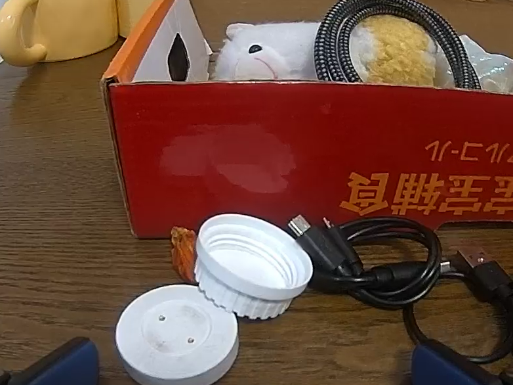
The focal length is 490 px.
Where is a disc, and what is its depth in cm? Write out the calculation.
Location: (178, 337)
Edge pixels: (115, 339), (237, 339)
Size in pixels = 237 - 115 = 122 px
Actual size ≈ 4.0 cm
Distance = focal length · actual size / size in pixels = 490 · 4.0 / 122 = 16.1 cm
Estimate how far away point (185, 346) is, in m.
0.150
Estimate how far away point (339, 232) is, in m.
0.184
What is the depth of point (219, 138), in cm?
17.2
